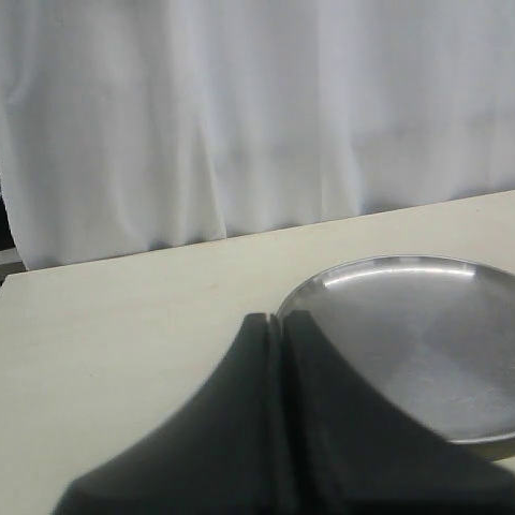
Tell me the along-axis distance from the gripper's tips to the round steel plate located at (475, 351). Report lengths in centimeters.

26.6cm

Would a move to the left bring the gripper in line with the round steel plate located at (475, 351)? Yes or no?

no

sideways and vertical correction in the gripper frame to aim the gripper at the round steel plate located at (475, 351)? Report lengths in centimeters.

right by 15.8cm, down by 16.7cm

